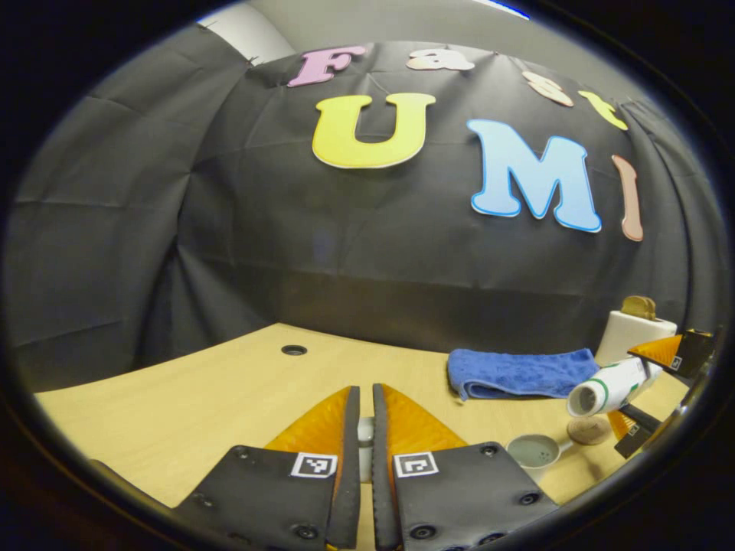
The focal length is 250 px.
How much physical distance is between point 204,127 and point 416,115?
66.0 cm

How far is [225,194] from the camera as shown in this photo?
61.3cm

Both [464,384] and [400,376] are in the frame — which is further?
[400,376]

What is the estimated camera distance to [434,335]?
607 millimetres

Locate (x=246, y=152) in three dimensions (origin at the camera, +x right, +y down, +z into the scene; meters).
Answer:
(-0.367, -0.428, 0.604)

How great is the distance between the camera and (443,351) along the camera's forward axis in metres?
0.605

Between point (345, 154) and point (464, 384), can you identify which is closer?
point (464, 384)

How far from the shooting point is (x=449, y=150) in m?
0.556

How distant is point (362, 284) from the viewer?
638 millimetres

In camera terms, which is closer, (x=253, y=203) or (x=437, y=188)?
(x=437, y=188)

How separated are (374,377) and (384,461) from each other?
1.357ft

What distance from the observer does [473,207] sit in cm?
55.3

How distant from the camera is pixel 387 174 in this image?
59.6 centimetres

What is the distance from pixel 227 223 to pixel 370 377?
0.609 metres

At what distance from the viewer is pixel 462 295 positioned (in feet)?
1.896

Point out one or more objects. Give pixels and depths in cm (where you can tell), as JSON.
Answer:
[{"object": "bottle", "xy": [608, 386]}, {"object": "white toaster", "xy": [638, 329]}, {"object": "table", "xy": [193, 406], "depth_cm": 22.7}, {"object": "open white teapot", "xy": [534, 450]}, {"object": "pale teapot lid", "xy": [366, 440]}, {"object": "folded blue towel", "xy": [522, 373], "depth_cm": 38.6}]

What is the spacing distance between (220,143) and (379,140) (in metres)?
0.491

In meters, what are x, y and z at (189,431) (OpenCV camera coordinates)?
(-0.212, 0.208, 0.173)
